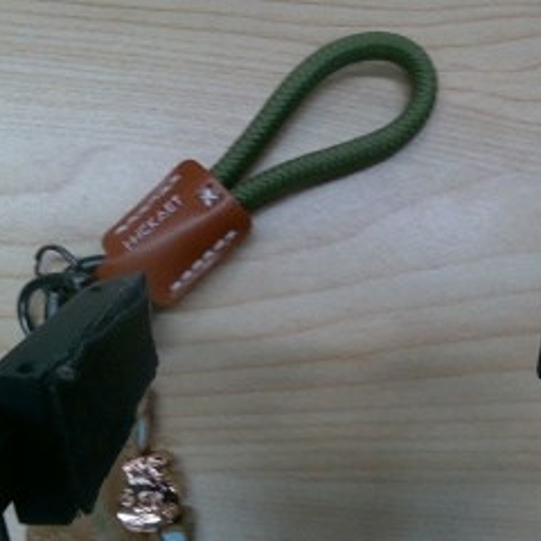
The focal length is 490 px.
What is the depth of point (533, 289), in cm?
13.4
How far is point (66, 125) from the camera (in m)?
0.134
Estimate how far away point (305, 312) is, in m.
0.132
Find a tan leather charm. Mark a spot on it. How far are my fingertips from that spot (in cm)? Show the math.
Where the fingertips would meet: pixel (346, 307), depth ≈ 11.2 cm
Tan leather charm: pixel (188, 224), depth ≈ 12.1 cm
Ahead = object depth - fingertip depth = 12.1 - 11.2 = 0.9 cm
Right of the fingertips ≈ -3.8 cm
Down from the fingertips ≈ -2.0 cm
Total distance = sqrt(ahead^2 + right^2 + down^2) = sqrt(0.9^2 + (-3.8)^2 + (-2.0)^2) = 4.4 cm
